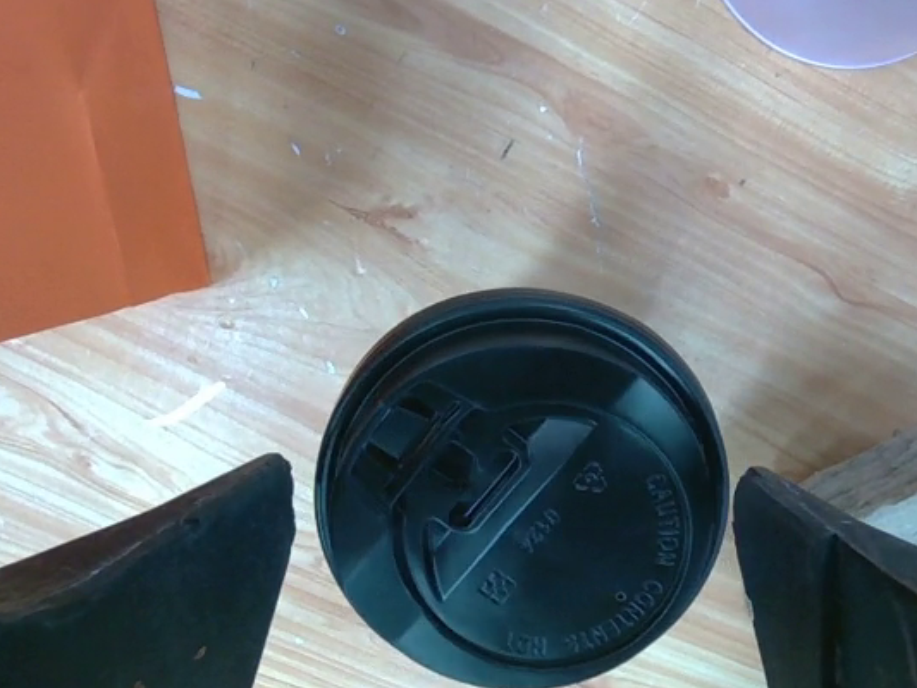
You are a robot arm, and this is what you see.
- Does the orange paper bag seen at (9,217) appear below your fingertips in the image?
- No.
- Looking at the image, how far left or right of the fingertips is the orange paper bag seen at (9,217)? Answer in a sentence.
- Relative to the jaws, the side-to-side position of the orange paper bag seen at (9,217) is 10.9 cm to the left.
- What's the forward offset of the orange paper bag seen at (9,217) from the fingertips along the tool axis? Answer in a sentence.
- The fingertips would draw level with the orange paper bag seen at (9,217) after a forward move of 4.7 cm.
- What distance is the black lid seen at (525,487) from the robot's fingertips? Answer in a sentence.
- The black lid seen at (525,487) sits 1.5 cm from the gripper's fingertips.
